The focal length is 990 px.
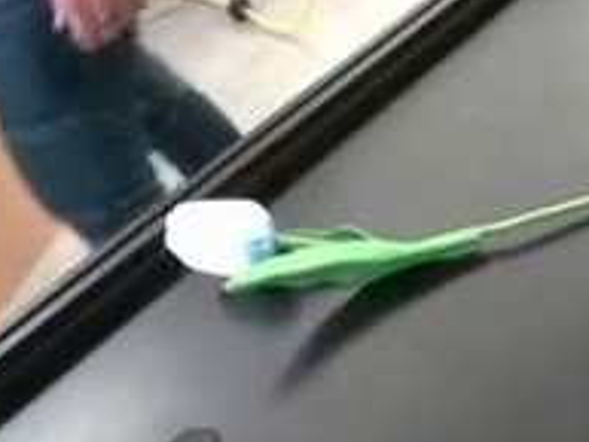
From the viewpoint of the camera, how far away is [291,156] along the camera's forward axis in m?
0.524

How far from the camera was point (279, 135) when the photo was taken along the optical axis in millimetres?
520

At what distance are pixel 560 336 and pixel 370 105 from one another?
0.707ft

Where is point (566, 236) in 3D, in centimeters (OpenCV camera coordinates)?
(11.6, 0.7, 41.4)

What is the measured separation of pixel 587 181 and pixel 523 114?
0.071 m

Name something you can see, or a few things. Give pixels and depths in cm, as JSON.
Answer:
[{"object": "white bud", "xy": [221, 233], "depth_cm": 43.0}]

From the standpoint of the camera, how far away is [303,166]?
0.522m

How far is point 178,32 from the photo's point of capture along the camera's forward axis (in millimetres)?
2948

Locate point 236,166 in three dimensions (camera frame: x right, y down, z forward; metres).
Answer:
(-0.028, -0.027, 0.507)

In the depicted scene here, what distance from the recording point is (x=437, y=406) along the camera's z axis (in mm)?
360

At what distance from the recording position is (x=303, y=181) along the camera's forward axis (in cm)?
51.1

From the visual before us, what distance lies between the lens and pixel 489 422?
347 mm

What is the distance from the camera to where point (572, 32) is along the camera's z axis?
54.7cm
